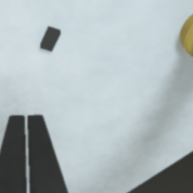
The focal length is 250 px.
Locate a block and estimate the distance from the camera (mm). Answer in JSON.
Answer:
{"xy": [50, 38], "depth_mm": 370}

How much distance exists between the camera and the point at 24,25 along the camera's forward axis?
0.359 meters

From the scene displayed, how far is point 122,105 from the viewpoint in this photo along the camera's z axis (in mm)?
521

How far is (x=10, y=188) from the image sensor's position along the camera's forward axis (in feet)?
0.222

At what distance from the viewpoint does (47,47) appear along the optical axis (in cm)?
38.0
